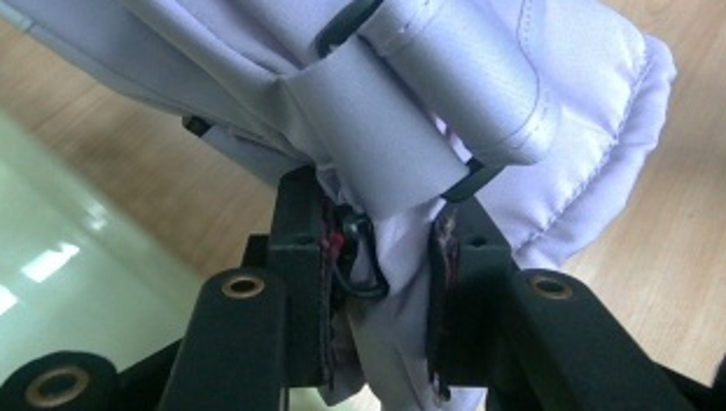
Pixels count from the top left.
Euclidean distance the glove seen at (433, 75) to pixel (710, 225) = 302 mm.
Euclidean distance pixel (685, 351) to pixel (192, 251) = 255 mm.
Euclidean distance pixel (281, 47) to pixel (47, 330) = 193 mm.
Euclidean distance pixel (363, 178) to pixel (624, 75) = 55 mm.
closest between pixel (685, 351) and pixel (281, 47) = Pixel (281, 47).
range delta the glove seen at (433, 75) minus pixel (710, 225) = -234 mm.
